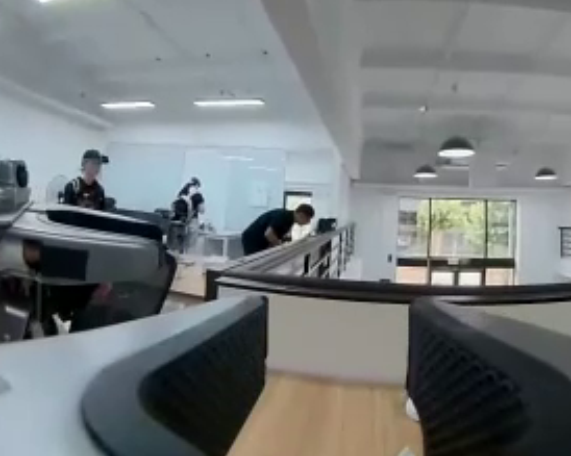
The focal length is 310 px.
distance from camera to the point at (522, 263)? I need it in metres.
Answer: 6.19 metres
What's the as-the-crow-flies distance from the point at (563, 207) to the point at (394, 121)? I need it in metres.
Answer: 4.65 metres
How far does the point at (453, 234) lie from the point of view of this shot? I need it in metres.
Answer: 6.83 metres
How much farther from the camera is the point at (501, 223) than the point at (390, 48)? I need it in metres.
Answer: 2.46 metres
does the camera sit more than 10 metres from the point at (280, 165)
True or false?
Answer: false
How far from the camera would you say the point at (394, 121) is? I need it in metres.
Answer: 6.36 metres
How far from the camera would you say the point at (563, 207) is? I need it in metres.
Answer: 5.75 metres
